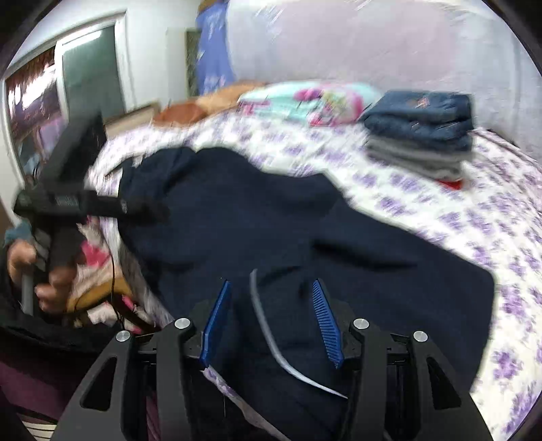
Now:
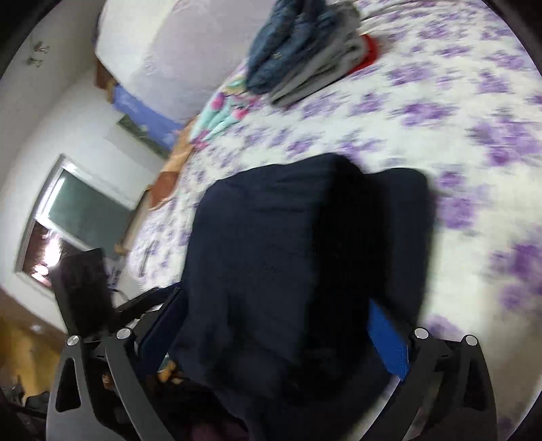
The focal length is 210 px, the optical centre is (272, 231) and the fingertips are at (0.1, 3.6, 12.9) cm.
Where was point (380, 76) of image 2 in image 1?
[462, 207]
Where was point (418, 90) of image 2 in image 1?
[483, 240]
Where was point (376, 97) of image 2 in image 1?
[459, 222]
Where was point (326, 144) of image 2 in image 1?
[418, 224]
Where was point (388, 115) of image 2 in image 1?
[466, 244]
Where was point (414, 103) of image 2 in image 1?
[480, 246]
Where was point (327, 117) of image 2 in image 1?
[418, 202]
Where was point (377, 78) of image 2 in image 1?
[460, 207]
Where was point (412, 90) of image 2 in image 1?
[480, 237]
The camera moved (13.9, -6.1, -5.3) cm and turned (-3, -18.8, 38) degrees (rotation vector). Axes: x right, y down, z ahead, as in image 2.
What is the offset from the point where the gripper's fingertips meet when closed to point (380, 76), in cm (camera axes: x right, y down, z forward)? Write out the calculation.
Same point in image 1: (462, 207)
Lens distortion: too large to triangulate
Estimated depth ≈ 17.7 cm
Right of the camera ≈ 13.2 cm
Down from the camera ≈ -18.9 cm
Offset = (right, down, depth) - fingertips = (13.2, -18.9, 17.7) - (0.1, 3.6, 12.9) = (13.1, -22.5, 4.8) cm
Between the fingers? no
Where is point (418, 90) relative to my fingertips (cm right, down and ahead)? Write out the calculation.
Same point in image 1: (483, 240)
Lens distortion: too large to triangulate
Estimated depth ≈ 12.7 cm
Right of the camera ≈ 13.8 cm
Down from the camera ≈ -13.3 cm
Offset = (right, down, depth) - fingertips = (13.8, -13.3, 12.7) - (0.1, 3.6, 12.9) = (13.7, -16.9, -0.2) cm
Between the fingers? no
